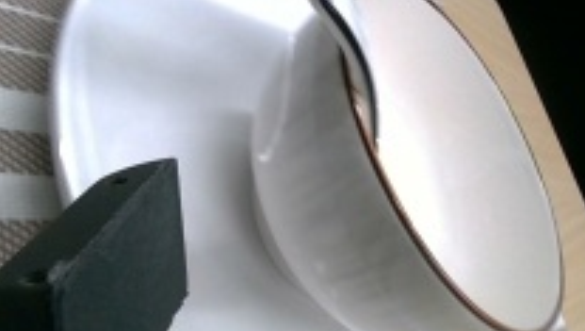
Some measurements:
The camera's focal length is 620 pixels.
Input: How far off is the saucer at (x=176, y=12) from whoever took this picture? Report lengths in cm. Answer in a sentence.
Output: In camera coordinates, the saucer at (x=176, y=12) has a depth of 20.5cm.
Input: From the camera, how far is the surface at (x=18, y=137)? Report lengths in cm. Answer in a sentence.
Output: The distance between the camera and the surface at (x=18, y=137) comes out to 15.6cm.
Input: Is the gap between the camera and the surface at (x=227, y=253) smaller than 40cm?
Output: yep
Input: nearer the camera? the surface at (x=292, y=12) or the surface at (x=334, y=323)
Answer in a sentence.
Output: Of the surface at (x=292, y=12) and the surface at (x=334, y=323), the camera is closer to the surface at (x=334, y=323).
